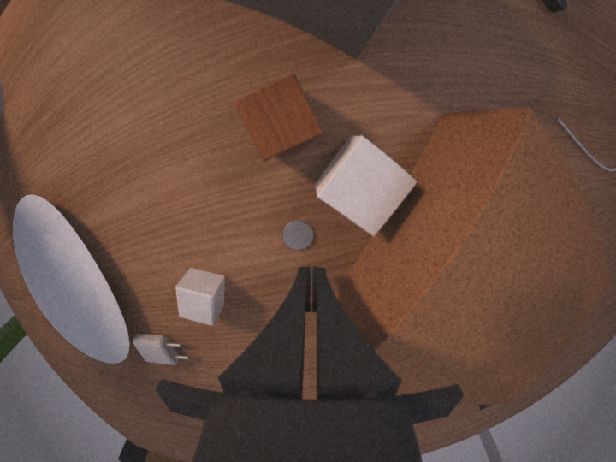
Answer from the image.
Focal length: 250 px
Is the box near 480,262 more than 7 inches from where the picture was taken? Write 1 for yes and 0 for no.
0

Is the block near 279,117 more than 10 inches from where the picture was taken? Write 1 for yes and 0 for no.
0

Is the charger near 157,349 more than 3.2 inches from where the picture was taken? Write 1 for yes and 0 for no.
1

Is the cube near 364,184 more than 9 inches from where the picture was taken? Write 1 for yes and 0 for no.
0

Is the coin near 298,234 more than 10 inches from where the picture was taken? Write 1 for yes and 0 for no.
0

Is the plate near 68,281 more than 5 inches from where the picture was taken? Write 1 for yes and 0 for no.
1

